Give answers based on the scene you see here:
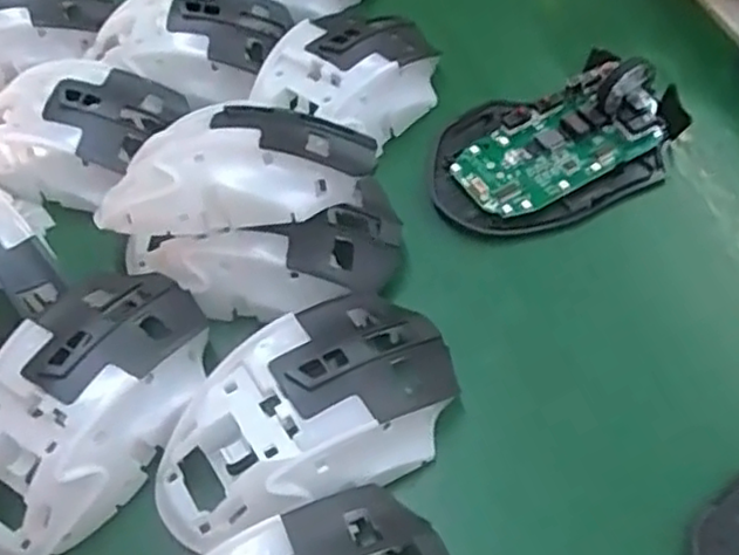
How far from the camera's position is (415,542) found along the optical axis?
0.794 feet

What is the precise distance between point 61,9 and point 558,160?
10.66 inches

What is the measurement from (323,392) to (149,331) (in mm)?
73

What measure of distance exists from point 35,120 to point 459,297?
0.682 feet

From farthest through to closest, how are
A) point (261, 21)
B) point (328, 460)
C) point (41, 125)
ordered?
point (261, 21)
point (41, 125)
point (328, 460)

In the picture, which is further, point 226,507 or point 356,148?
point 356,148

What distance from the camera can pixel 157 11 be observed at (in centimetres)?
37.7

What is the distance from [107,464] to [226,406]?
46mm

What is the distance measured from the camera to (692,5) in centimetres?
41.3

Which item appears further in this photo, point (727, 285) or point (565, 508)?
point (727, 285)

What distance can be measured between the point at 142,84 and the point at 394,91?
11.9 centimetres

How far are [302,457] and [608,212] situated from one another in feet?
0.559

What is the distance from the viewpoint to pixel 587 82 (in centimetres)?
35.7

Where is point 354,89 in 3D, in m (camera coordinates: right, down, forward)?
(-0.007, -0.082, 0.342)

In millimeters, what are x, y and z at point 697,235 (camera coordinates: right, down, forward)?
(132, -17, 323)

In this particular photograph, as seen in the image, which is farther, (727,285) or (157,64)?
(157,64)

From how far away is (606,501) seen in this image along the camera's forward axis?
0.885 ft

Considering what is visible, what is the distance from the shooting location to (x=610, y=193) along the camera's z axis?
33.7 centimetres

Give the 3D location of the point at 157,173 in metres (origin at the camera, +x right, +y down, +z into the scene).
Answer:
(-0.080, -0.039, 0.290)

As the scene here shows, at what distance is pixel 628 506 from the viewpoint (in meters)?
0.268

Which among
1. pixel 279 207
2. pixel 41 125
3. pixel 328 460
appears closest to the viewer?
pixel 328 460

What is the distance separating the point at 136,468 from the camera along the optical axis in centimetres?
27.2

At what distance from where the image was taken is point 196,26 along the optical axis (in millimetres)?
371
